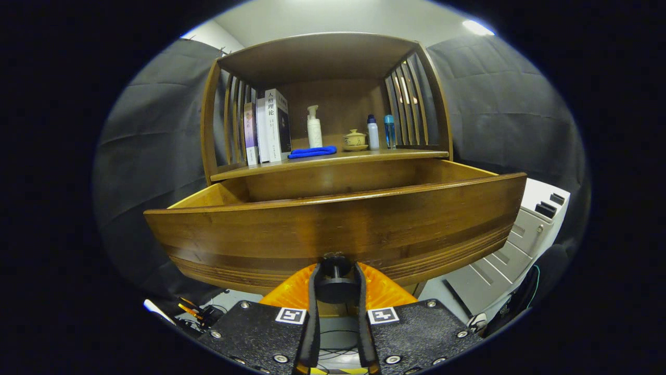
As the crow flies, the countertop near (x=406, y=153) to the white pump bottle near (x=314, y=127) is 0.330 m.
Of the countertop near (x=406, y=153) and the small teapot near (x=355, y=139), the one farther from the camera is the small teapot.
The blue cloth near (x=312, y=152) sits 0.493 m from the camera.
